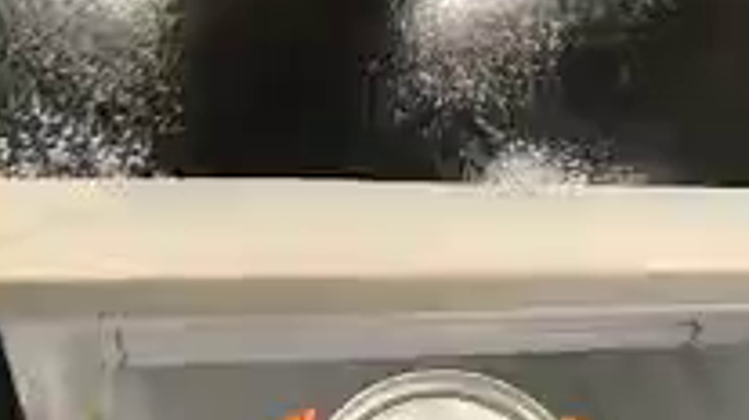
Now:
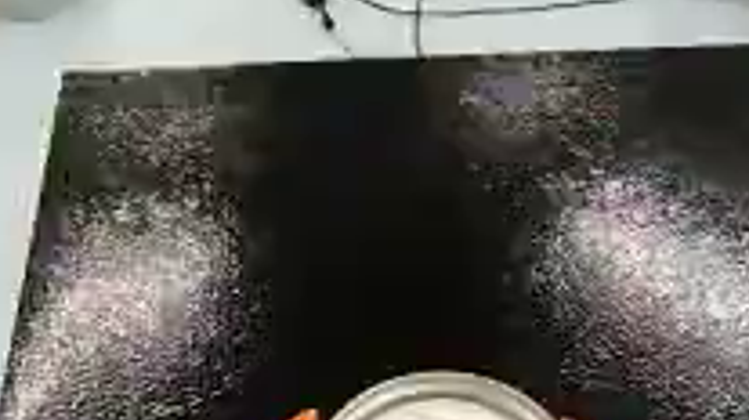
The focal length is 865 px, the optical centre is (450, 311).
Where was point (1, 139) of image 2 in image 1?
out of view
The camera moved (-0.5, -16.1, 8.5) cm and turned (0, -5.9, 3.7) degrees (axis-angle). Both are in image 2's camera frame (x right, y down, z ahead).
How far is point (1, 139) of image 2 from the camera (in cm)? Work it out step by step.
Same point in image 1: out of view, so can't triangulate
Estimated depth ~ 163.7 cm
